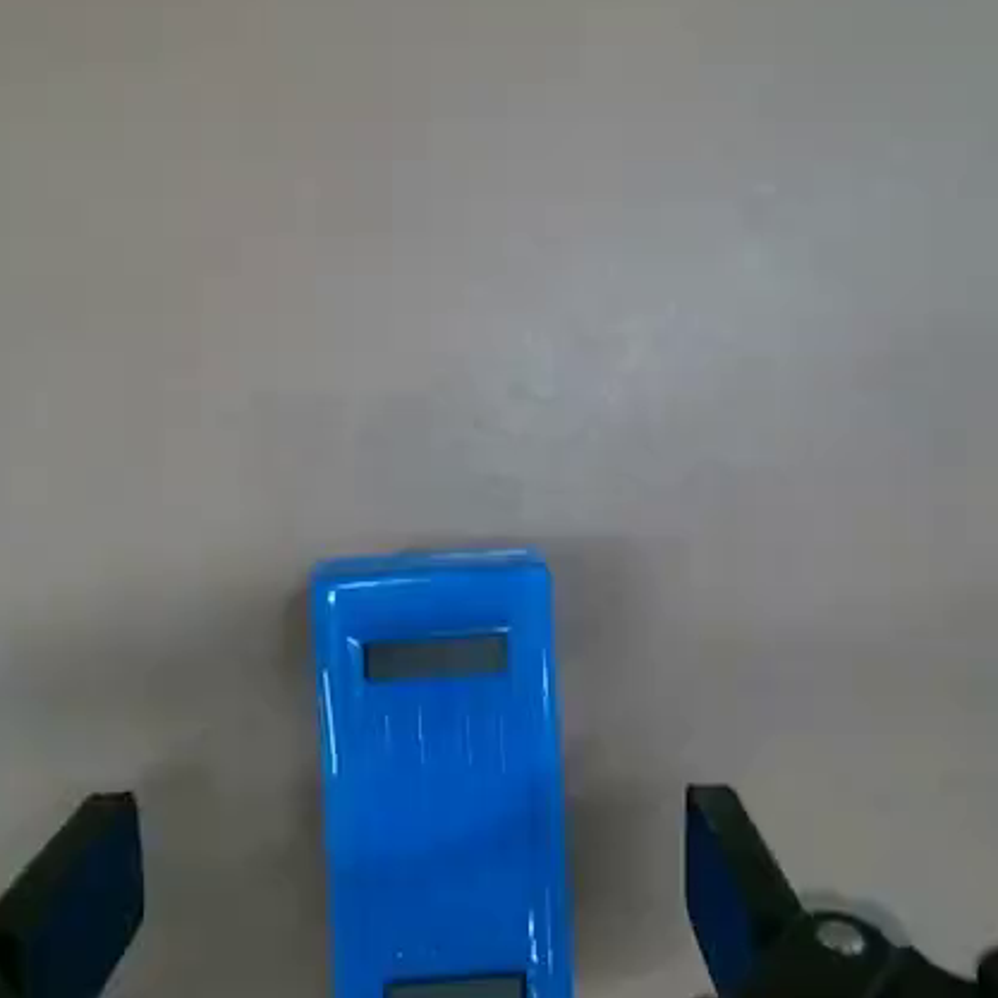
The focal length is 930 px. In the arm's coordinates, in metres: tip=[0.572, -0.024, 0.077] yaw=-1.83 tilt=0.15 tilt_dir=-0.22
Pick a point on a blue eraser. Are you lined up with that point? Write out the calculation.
Blue eraser: at (429, 755)
Going straight down, the gripper lands at: (433, 738)
Offset right in the picture ~ 0.000 m
Offset up in the picture ~ -0.003 m
Picture right, in the arm's axes = (cos(yaw), sin(yaw)) = (cos(-1.83), sin(-1.83)) = (-0.256, -0.967)
Picture up, in the arm's axes = (-sin(yaw), cos(yaw)) = (0.967, -0.256)
Move = offset right * picture right + offset up * picture up = 0.000 * (-0.256, -0.967) + (-0.003) * (0.967, -0.256) = (-0.003, 0.001) m
Target = tip + move = (0.572, -0.024) + (-0.003, 0.001) = (0.569, -0.023) m
Distance to move = sqrt((-0.003)**2 + 0.001**2) = 0.003 m
Lined up (within 0.02 m)? 0.003 < 0.02, so yes
